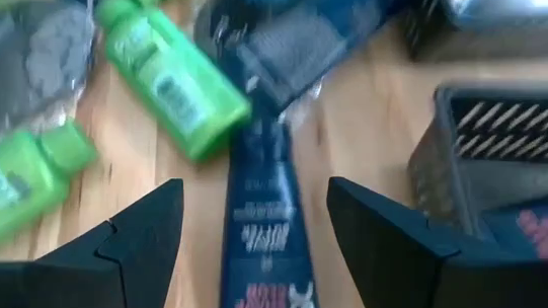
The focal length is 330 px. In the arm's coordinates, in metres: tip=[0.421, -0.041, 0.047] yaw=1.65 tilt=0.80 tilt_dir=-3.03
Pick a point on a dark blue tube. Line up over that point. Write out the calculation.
Dark blue tube: pixel (260, 234)
Spot straight below the gripper: (258, 207)
Error right in the picture: about 0.000 m
Error up in the picture: about -0.010 m
Picture right, in the arm's axes = (cos(yaw), sin(yaw)) = (cos(1.65), sin(1.65)) = (-0.079, 0.997)
Picture up, in the arm's axes = (-sin(yaw), cos(yaw)) = (-0.997, -0.079)
Move = error right * picture right + error up * picture up = 0.000 * (-0.079, 0.997) + (-0.010) * (-0.997, -0.079) = (0.010, 0.001) m
Target = tip + move = (0.421, -0.041) + (0.010, 0.001) = (0.431, -0.040) m
Length of the move = sqrt(0.010^2 + 0.001^2) = 0.010 m
Lined up before moving (within 0.02 m)? 0.010 < 0.02, so yes
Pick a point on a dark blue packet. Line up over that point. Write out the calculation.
Dark blue packet: pixel (306, 20)
Spot straight below the gripper: (258, 207)
Error right in the picture: about 0.026 m
Error up in the picture: about 0.090 m
Picture right, in the arm's axes = (cos(yaw), sin(yaw)) = (cos(1.65), sin(1.65)) = (-0.079, 0.997)
Picture up, in the arm's axes = (-sin(yaw), cos(yaw)) = (-0.997, -0.079)
Move = error right * picture right + error up * picture up = 0.026 * (-0.079, 0.997) + 0.090 * (-0.997, -0.079) = (-0.092, 0.019) m
Target = tip + move = (0.421, -0.041) + (-0.092, 0.019) = (0.329, -0.022) m
Length of the move = sqrt((-0.092)^2 + 0.019^2) = 0.094 m
Lined up before moving (within 0.02 m)? 0.094 >= 0.02, so no
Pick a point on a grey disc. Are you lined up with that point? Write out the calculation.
Grey disc: pixel (1, 66)
Spot straight below the gripper: (258, 207)
Error right in the picture: about -0.134 m
Error up in the picture: about 0.076 m
Picture right, in the arm's axes = (cos(yaw), sin(yaw)) = (cos(1.65), sin(1.65)) = (-0.079, 0.997)
Picture up, in the arm's axes = (-sin(yaw), cos(yaw)) = (-0.997, -0.079)
Move = error right * picture right + error up * picture up = -0.134 * (-0.079, 0.997) + 0.076 * (-0.997, -0.079) = (-0.065, -0.140) m
Target = tip + move = (0.421, -0.041) + (-0.065, -0.140) = (0.356, -0.181) m
Length of the move = sqrt((-0.065)^2 + (-0.140)^2) = 0.154 m
Lined up (within 0.02 m)? 0.154 >= 0.02, so no
